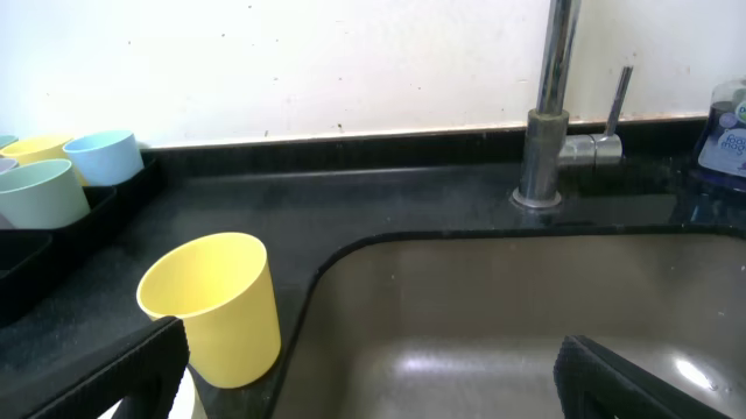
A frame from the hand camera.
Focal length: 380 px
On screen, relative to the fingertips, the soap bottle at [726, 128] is higher.
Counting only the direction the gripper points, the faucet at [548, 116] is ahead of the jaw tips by 28.4 centimeters.
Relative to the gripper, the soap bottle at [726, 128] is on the right.
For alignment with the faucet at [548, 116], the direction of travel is right.
